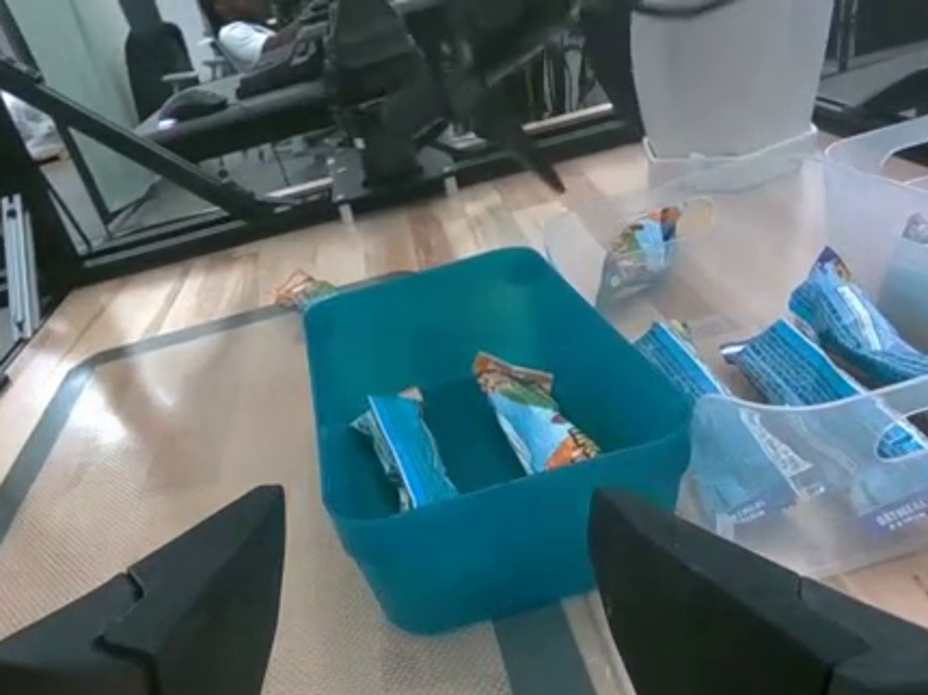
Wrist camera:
fingers to the teal bin near 469,560 forward along the gripper's axis (cm): 10.6
finger-to-Chewy bar near 916,488 gap (cm): 20.0
the teal bin near 469,560 alignment move from the gripper axis (cm): right: 2.2 / down: 8.0
